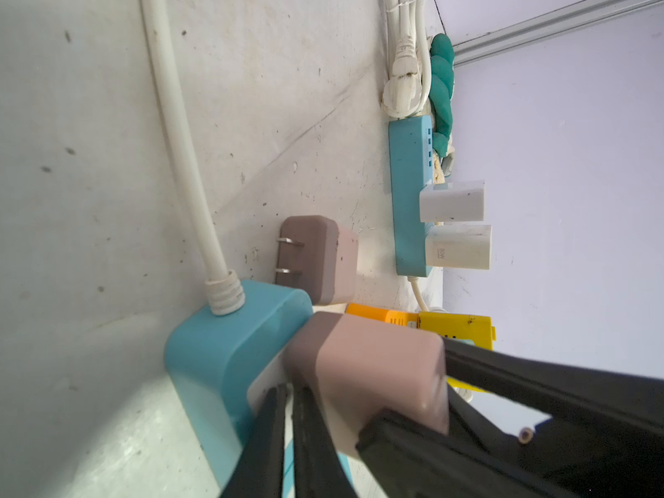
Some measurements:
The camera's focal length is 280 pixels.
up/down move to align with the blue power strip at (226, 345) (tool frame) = 0.023m up
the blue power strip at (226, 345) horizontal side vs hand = Left
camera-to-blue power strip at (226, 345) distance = 0.086m
